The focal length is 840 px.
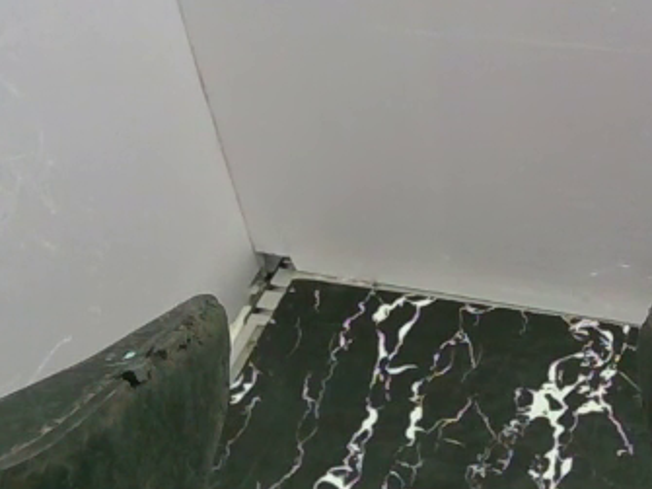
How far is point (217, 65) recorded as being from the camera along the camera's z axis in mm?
662

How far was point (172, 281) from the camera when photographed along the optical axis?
0.69m

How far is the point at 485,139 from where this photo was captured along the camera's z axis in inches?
23.84

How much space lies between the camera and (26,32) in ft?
1.66

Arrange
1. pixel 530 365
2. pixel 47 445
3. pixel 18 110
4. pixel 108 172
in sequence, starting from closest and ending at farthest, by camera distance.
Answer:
pixel 47 445, pixel 18 110, pixel 108 172, pixel 530 365

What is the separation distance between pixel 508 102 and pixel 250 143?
8.91 inches

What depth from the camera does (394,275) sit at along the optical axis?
73.1 centimetres

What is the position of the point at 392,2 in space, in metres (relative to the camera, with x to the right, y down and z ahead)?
(0.046, -0.163, 0.565)

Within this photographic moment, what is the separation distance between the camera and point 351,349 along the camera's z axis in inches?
26.81

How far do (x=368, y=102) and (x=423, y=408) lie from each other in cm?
23.0

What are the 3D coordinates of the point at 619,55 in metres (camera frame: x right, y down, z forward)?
(0.191, -0.123, 0.522)

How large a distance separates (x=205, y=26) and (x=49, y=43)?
0.472ft

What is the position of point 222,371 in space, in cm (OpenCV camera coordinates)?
(-1.8, 2.2, 15.4)

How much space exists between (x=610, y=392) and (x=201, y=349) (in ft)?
1.72

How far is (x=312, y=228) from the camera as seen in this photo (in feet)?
2.44

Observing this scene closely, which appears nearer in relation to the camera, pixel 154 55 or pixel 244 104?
pixel 154 55

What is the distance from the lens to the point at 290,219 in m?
0.74

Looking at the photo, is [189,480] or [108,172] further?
[108,172]

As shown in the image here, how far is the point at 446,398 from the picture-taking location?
62.6 cm

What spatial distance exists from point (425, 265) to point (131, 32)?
297 millimetres

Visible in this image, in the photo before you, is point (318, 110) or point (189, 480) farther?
point (318, 110)

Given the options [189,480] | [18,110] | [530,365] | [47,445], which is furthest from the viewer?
[530,365]

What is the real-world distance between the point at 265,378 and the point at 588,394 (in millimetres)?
249
